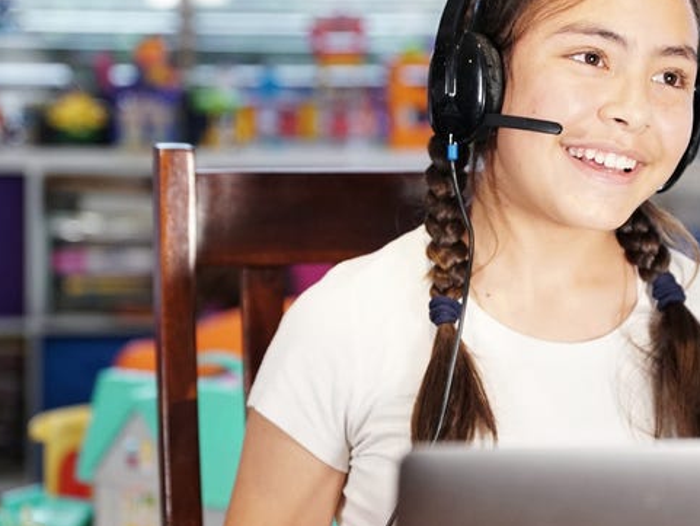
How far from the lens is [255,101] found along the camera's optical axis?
390 centimetres

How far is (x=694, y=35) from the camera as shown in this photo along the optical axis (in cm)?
100

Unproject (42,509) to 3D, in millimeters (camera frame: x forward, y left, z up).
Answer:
(1903, 371, -297)

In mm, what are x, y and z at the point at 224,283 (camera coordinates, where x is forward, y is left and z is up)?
(1285, 103, -17)

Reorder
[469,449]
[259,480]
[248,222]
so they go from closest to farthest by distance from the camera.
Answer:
[469,449], [259,480], [248,222]

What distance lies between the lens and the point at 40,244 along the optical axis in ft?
12.2

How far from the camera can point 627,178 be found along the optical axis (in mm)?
983

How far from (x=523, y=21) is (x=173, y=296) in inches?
12.2

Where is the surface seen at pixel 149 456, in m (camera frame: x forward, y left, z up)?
(1.73, 0.22, -0.21)

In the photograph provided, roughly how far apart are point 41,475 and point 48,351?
67 cm

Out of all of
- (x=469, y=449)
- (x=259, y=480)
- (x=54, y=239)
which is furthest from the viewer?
(x=54, y=239)

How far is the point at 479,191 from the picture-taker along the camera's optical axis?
1099mm

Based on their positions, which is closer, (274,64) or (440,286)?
(440,286)

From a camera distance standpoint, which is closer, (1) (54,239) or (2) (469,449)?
(2) (469,449)

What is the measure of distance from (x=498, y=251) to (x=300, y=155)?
2796 mm

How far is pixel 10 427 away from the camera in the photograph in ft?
12.5

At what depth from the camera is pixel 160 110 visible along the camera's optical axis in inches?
149

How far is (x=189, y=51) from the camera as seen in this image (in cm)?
403

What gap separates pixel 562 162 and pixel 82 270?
9.43 feet

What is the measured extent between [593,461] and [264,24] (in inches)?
140

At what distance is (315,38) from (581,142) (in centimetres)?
300

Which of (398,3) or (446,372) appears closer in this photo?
(446,372)

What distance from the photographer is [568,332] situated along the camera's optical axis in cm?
105
